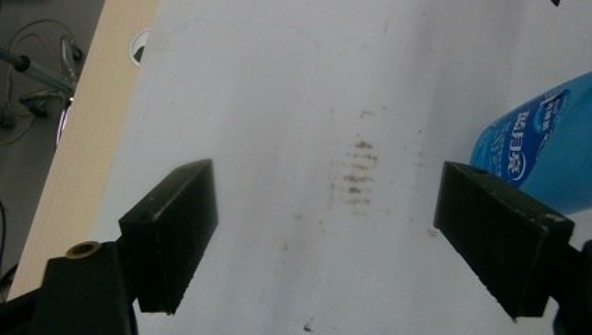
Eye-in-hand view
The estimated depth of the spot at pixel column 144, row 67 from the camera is 13.7 inches.
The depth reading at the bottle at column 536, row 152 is 7.4 inches.
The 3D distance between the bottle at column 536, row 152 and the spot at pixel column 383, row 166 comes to 4.9 inches.
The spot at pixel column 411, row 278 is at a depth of 10.7 inches.
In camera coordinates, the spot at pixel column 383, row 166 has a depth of 11.5 inches.
